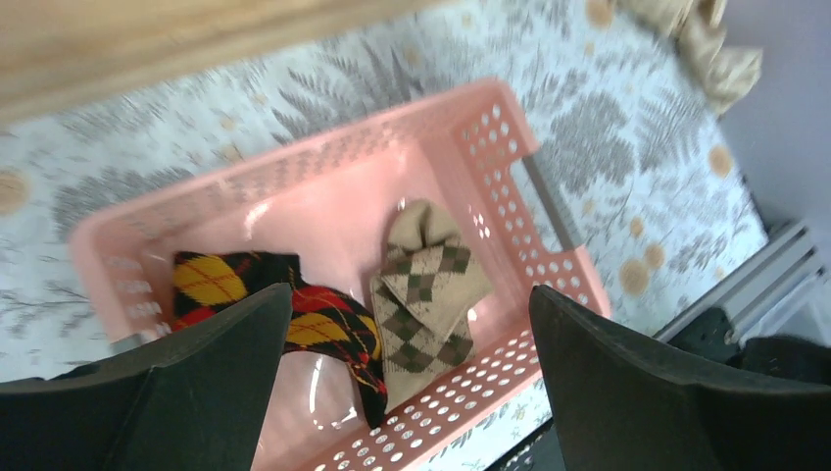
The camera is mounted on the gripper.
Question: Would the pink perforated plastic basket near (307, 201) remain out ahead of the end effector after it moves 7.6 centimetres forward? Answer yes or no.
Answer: yes

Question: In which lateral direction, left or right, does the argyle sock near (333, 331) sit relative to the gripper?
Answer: left

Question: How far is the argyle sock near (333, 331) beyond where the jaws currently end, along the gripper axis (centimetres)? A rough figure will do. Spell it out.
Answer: five centimetres

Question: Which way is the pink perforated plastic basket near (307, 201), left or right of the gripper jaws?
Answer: left

